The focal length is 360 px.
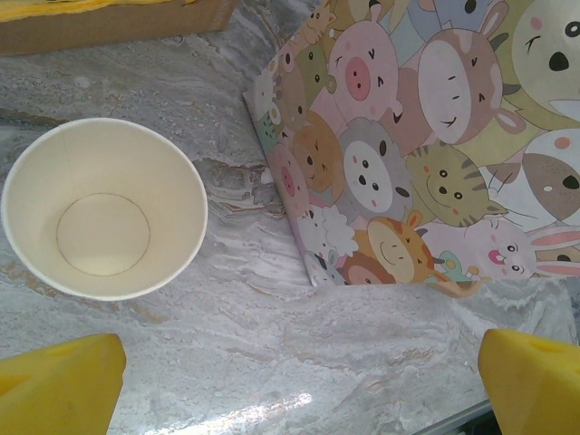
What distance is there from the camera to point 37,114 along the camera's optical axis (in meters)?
0.268

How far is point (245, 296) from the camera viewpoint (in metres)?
0.327

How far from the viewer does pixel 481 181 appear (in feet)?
0.573

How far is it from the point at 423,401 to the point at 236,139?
0.366 metres

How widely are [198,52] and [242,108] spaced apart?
0.067 metres

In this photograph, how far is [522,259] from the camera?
17.7 centimetres

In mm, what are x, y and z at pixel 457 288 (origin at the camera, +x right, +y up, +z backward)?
(186, -81, -404)

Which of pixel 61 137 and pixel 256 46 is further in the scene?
pixel 256 46

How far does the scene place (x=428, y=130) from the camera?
7.34 inches

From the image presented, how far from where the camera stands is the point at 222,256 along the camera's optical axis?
1.059 feet

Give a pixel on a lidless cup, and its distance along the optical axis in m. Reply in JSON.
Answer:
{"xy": [104, 208], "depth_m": 0.260}

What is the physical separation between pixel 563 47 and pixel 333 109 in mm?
132

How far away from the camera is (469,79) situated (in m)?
0.161

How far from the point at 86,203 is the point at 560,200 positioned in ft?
0.928

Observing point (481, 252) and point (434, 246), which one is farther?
point (434, 246)

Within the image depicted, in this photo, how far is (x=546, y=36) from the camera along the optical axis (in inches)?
5.22

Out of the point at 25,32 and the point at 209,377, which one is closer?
the point at 25,32

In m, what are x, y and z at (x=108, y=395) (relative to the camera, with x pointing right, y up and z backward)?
(-0.046, -0.044, -0.087)
